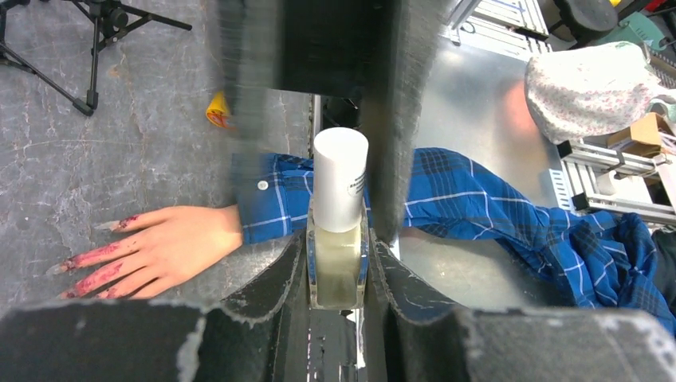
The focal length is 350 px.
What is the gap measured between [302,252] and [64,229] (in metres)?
0.383

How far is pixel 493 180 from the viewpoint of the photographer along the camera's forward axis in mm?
506

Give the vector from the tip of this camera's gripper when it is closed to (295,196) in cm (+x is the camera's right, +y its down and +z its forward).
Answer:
(-5.5, -1.3, 26.0)

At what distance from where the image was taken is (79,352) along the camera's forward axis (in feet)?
0.103

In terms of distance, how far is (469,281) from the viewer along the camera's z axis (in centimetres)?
50.5

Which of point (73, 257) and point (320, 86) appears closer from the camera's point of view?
point (320, 86)

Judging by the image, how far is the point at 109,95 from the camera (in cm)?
43.7

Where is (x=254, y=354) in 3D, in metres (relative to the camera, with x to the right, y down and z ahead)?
(-0.012, 0.022, 0.047)

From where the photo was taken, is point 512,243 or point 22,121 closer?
point 22,121

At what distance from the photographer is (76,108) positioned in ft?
1.352

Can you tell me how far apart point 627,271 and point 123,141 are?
2.496 ft

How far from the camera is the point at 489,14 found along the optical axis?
31.85 inches

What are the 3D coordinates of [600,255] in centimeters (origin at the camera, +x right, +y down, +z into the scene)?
(40.1, 9.9, 53.2)

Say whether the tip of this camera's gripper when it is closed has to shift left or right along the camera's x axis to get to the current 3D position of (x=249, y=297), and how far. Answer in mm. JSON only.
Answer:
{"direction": "left", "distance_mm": 19}

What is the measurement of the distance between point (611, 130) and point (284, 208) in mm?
601

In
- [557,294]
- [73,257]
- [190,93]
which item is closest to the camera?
[73,257]

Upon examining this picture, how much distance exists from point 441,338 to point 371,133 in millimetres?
88

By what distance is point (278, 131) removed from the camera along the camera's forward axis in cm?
49.9

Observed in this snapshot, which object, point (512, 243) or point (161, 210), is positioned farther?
point (512, 243)

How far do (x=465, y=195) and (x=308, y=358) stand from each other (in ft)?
1.435

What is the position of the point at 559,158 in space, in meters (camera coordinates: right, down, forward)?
(0.433, -0.067, 0.687)

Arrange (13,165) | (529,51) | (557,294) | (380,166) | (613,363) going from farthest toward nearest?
(529,51), (557,294), (13,165), (380,166), (613,363)

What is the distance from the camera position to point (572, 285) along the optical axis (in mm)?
501

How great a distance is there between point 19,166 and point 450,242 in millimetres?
546

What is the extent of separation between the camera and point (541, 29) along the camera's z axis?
33.82 inches

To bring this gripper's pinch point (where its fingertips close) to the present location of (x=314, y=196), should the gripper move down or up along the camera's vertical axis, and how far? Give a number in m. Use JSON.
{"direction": "up", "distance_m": 0.017}

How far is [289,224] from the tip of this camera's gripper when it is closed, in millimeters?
254
